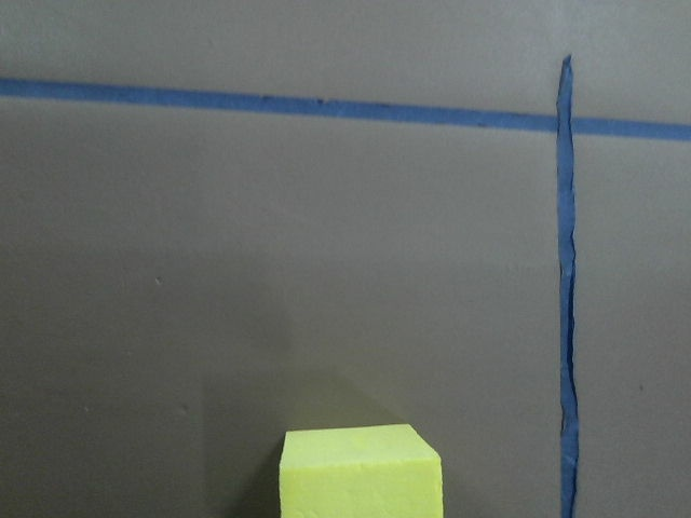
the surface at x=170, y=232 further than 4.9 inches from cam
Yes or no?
yes
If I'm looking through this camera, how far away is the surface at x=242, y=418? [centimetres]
From the viewpoint of this photo, the surface at x=242, y=418 is 24.8 centimetres away.
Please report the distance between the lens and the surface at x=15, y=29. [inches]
The surface at x=15, y=29 appears at a camera distance of 10.2 inches.
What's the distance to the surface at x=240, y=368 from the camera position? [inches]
Along the camera's viewing axis, the surface at x=240, y=368 is 9.9 inches out.
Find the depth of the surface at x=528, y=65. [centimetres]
From where the picture was taken, the surface at x=528, y=65 is about 28.1 centimetres away.
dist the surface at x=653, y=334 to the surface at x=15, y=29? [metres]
As the crow flies, the surface at x=653, y=334 to the surface at x=15, y=29 is 0.374 metres.
